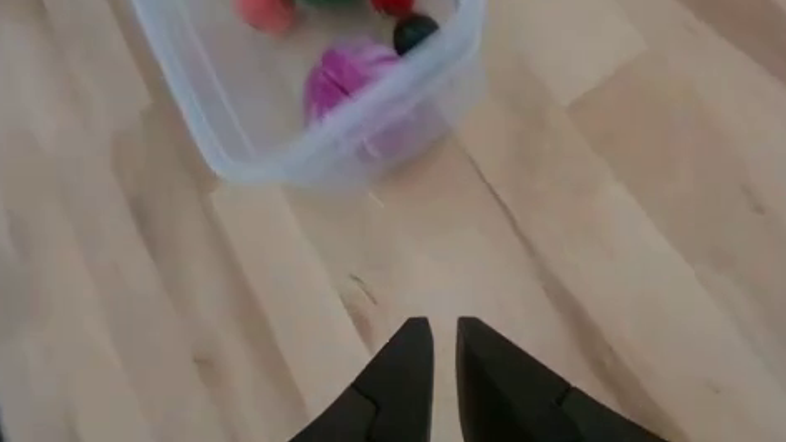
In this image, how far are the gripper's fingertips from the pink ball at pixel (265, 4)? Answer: 24.7 centimetres
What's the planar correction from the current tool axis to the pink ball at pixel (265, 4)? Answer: left 8.4 centimetres and up 7.6 centimetres
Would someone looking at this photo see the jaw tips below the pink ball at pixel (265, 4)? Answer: yes
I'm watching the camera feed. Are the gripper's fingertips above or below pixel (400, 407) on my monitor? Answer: above
